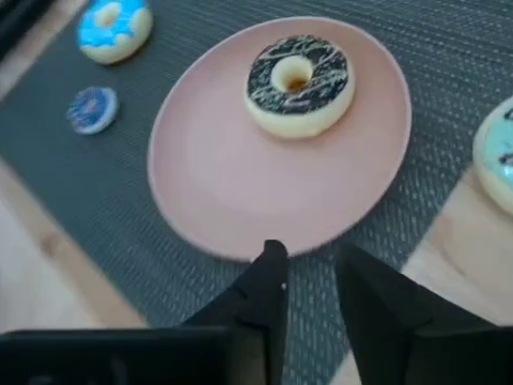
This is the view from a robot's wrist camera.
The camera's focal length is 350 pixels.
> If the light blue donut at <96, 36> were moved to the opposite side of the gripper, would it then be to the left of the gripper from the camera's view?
no
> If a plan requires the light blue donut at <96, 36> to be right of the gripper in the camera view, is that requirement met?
no
